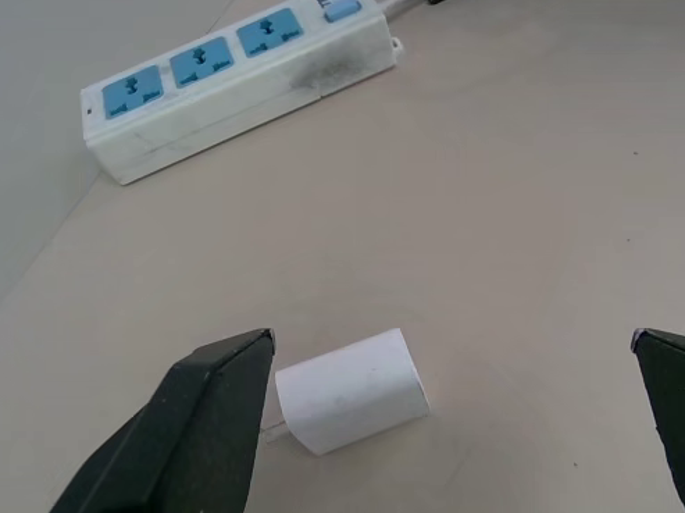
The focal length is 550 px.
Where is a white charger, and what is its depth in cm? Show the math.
Location: (352, 391)
Edge pixels: (284, 419), (414, 369)
Size in pixels = sqrt((414 - 284)^2 + (419 - 369)^2) = 139 px
Actual size ≈ 4.6 cm
Depth = focal length * actual size / size in pixels = 550 * 4.6 / 139 = 18.2 cm
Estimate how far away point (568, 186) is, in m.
0.247
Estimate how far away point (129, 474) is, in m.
0.060
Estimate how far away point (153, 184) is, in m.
0.308
